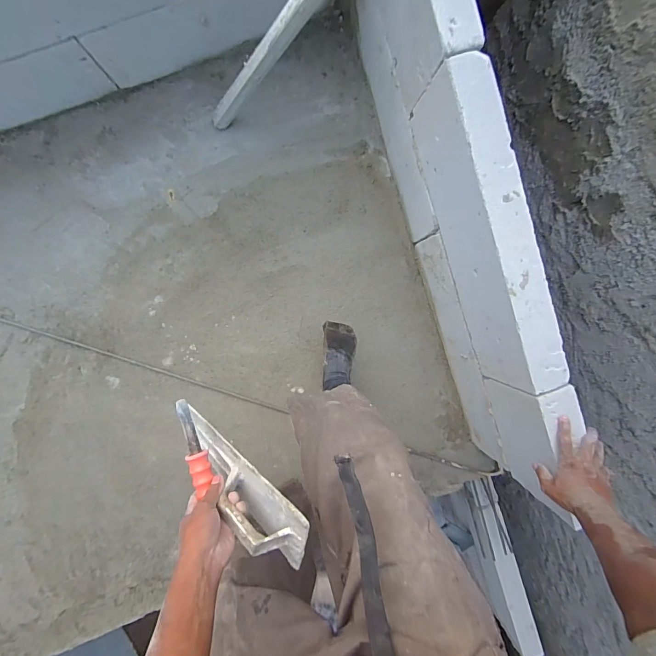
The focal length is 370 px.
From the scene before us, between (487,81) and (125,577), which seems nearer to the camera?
(487,81)

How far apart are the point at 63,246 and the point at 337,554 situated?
0.999 m

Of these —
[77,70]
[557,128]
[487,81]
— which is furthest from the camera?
[557,128]

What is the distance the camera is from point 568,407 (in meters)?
0.671

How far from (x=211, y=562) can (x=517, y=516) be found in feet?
8.142

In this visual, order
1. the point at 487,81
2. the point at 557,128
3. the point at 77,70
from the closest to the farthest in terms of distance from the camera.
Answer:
the point at 487,81 → the point at 77,70 → the point at 557,128

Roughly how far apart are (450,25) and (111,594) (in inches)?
60.67

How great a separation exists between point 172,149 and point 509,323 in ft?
3.076

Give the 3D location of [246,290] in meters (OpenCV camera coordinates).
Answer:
(-0.227, -0.105, 1.023)

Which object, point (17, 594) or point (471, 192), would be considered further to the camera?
point (17, 594)

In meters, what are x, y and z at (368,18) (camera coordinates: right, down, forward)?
(0.092, -0.712, 0.849)

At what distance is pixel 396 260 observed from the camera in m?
1.043

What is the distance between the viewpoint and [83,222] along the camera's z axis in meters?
0.981

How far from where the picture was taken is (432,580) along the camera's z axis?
463 mm

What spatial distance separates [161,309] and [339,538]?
2.428 feet

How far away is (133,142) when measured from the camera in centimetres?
98.4

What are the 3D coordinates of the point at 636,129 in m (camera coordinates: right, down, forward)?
(0.662, -0.427, 0.793)

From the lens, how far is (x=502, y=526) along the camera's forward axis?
1.218 meters

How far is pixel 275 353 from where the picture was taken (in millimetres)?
1040

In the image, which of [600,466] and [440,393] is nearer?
[600,466]

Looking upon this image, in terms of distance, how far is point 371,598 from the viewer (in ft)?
1.421

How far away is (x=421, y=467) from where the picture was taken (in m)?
1.090

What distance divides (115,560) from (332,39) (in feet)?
5.055
